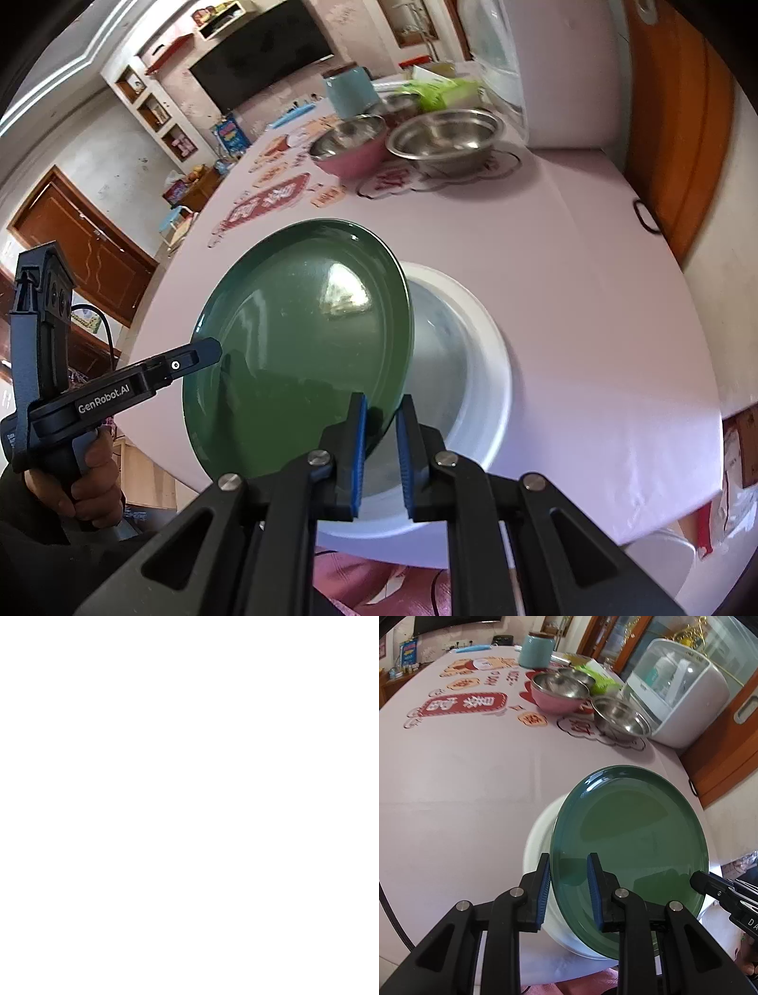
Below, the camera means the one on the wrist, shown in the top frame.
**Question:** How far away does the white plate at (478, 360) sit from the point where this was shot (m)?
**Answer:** 0.188

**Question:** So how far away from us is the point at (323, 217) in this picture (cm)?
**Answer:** 36.4

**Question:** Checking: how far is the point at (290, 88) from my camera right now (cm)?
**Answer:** 161.2

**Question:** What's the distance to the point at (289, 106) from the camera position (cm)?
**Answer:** 176.5

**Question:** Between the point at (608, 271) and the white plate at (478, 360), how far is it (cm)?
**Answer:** 14.8

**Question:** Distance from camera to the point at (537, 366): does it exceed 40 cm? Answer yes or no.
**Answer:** No

